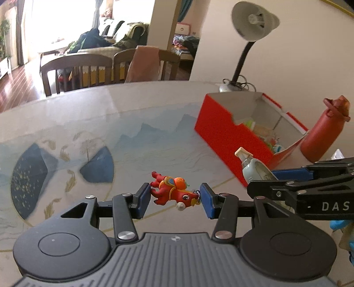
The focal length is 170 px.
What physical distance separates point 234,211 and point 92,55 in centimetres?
97.8

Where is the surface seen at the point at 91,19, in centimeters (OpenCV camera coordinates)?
(-216.3, -328.3, 287.7)

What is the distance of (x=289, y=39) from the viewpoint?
1.720 ft

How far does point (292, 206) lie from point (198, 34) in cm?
508.3

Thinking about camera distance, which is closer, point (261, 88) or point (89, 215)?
point (89, 215)

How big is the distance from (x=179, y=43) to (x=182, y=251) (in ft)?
12.148

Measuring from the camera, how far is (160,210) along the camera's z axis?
259mm

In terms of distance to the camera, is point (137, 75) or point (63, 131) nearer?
point (63, 131)

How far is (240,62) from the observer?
1.968 ft

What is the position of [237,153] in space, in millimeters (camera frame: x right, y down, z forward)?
(70, 7, 178)

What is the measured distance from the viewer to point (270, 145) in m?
0.408

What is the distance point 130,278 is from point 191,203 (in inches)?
4.27

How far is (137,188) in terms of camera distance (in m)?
0.281

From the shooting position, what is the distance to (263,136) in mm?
397

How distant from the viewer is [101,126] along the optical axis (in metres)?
0.374

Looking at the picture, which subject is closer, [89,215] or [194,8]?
[89,215]

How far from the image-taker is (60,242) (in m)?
0.046
